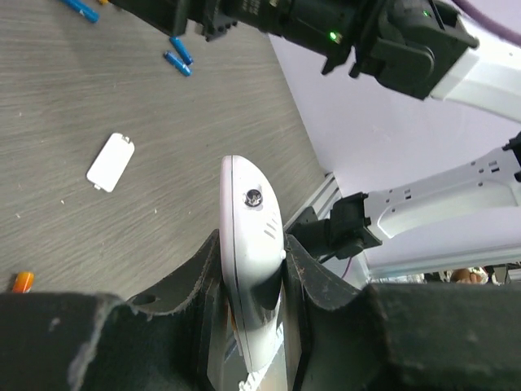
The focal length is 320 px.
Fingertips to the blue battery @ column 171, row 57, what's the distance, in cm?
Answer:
36
